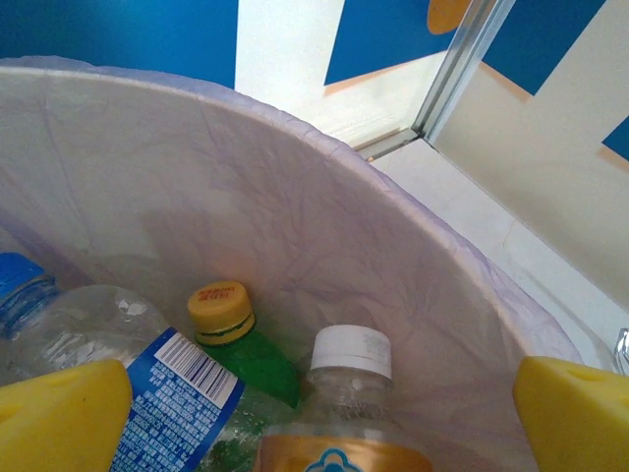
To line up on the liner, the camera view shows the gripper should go up.
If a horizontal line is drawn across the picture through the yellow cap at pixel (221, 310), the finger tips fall below it.
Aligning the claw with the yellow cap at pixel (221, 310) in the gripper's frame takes 48 millimetres to the left and 43 millimetres down.
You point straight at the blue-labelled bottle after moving 53 millimetres to the left and 39 millimetres down.
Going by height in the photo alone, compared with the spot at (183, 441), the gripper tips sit higher.
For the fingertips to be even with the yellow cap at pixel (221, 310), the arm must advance 85 millimetres.
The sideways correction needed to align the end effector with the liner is 28 millimetres to the left.
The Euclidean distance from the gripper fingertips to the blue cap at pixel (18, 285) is 131 millimetres.
